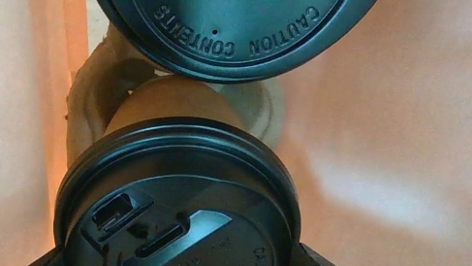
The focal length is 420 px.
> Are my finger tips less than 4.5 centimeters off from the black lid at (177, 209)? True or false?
true
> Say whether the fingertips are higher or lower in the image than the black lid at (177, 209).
lower
